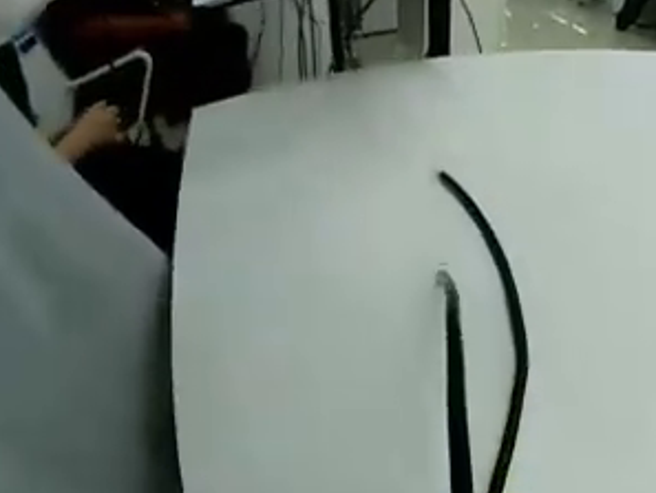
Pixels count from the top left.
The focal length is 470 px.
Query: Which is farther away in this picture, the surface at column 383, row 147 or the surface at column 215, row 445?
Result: Farther: the surface at column 383, row 147
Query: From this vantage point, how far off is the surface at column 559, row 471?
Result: Depth: 177 mm.
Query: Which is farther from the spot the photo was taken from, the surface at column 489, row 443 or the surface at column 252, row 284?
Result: Farther: the surface at column 252, row 284
